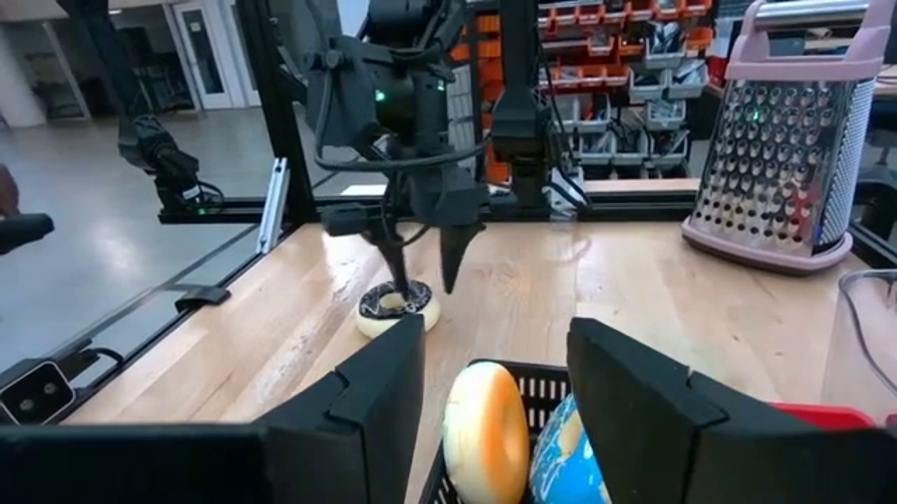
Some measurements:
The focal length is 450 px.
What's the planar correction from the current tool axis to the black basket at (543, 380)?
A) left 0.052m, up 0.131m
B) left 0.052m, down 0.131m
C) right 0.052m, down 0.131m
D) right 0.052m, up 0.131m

C

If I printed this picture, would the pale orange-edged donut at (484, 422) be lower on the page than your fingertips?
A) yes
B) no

A

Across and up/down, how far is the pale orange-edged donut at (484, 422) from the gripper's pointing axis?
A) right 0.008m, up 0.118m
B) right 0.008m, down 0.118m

B

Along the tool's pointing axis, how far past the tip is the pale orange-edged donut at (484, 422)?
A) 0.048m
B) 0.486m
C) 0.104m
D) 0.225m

C

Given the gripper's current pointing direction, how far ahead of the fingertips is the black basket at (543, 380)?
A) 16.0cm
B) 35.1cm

A

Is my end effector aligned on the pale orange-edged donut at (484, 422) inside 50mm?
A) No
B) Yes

A

